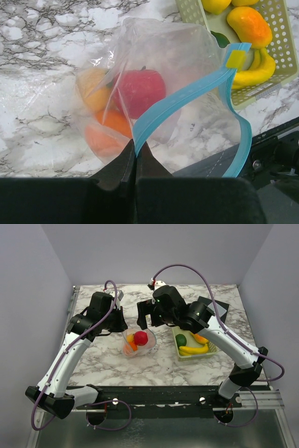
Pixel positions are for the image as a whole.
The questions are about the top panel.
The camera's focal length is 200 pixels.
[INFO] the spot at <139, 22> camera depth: 40.9 centimeters
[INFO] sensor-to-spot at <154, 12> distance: 42.0 centimeters
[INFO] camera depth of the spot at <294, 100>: 58.8 centimeters
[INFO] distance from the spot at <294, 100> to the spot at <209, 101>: 30.4 centimeters
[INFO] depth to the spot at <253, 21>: 44.2 centimeters
